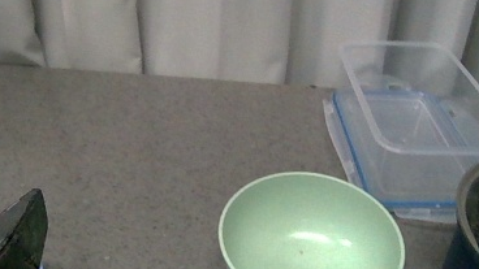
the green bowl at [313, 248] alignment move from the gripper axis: Right by 7.9cm, down by 26.3cm
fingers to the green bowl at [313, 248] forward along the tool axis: 22.9cm
